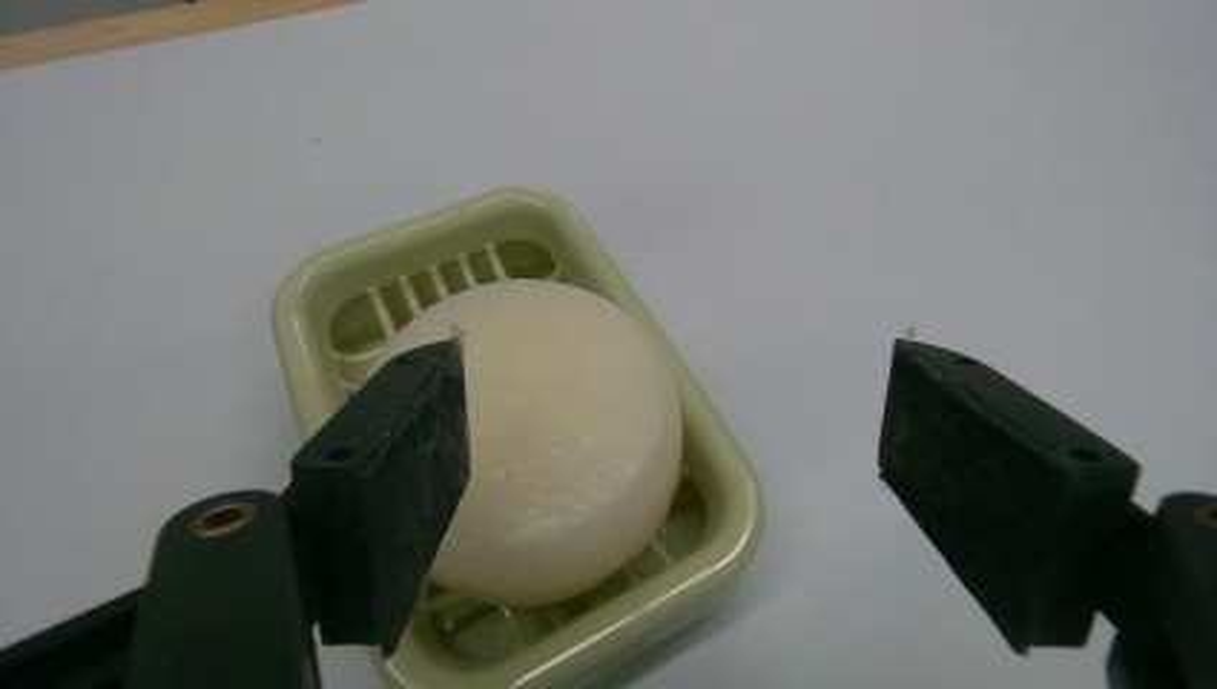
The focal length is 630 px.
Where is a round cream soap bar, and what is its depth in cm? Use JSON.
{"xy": [552, 432], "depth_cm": 12.9}
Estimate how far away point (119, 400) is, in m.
0.17
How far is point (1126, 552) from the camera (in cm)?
6.4
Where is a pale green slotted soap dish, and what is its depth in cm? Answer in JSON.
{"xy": [724, 472], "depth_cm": 13.6}
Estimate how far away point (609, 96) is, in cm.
25.3
